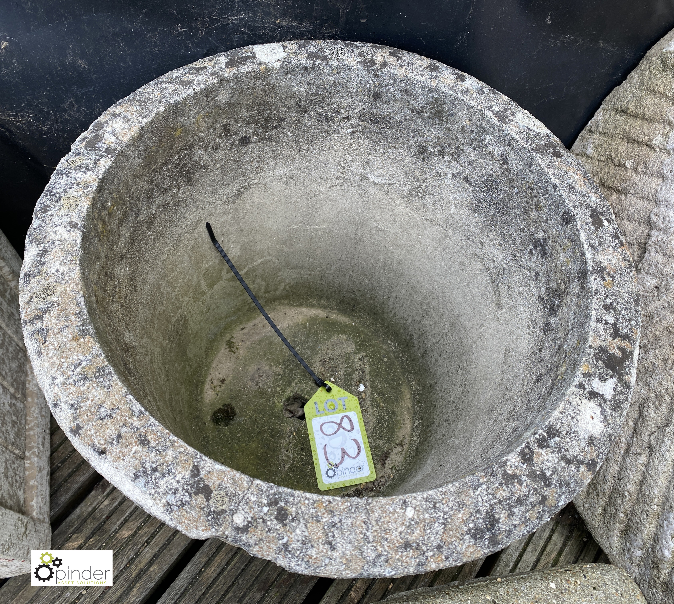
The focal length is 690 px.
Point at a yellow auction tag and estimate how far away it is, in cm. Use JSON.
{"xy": [338, 439], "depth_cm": 55.2}
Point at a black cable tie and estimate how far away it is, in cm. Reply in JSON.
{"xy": [264, 313], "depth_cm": 53.4}
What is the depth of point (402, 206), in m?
0.526
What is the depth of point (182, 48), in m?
0.471
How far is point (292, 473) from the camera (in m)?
0.539
